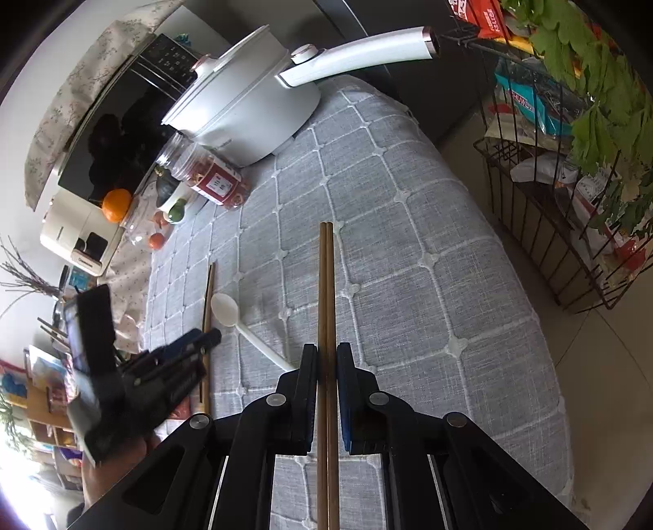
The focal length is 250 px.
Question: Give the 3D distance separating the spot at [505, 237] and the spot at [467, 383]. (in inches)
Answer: ~15.0 in

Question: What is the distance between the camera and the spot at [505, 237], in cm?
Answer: It's 38.6 cm away.

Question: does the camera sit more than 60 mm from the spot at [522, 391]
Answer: yes

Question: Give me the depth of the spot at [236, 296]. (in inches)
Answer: Around 11.6 in.

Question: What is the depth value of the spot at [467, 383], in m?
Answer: Roughly 0.138 m from the viewpoint.

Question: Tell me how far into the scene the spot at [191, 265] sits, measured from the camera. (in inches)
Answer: Approximately 15.1 in.

